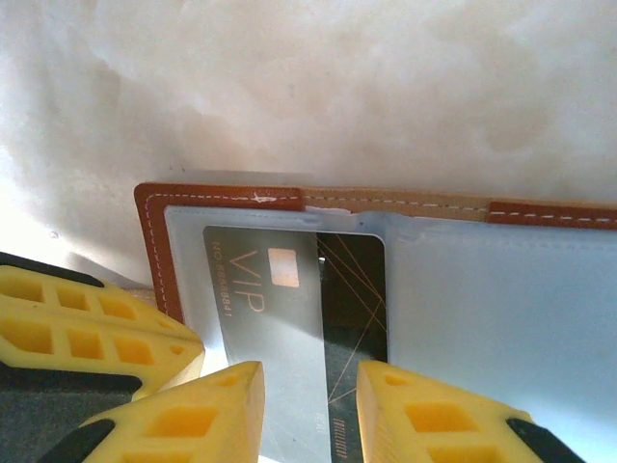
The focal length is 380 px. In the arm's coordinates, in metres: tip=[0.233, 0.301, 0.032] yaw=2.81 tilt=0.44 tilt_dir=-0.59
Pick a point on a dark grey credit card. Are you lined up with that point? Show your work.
Dark grey credit card: at (301, 294)
Where the gripper would land: (329, 350)
Error right in the image ~ -0.008 m
Error up in the image ~ 0.015 m
Image right, in the arm's axes = (cos(yaw), sin(yaw)) = (cos(2.81), sin(2.81)) = (-0.946, 0.326)
Image up, in the arm's axes = (-sin(yaw), cos(yaw)) = (-0.326, -0.946)
Move = error right * image right + error up * image up = -0.008 * (-0.946, 0.326) + 0.015 * (-0.326, -0.946) = (0.003, -0.017) m
Target = tip + move = (0.233, 0.301) + (0.003, -0.017) = (0.236, 0.284) m
Distance to move = sqrt(0.003**2 + (-0.017)**2) = 0.017 m
Lined up (within 0.02 m)? 0.017 < 0.02, so yes
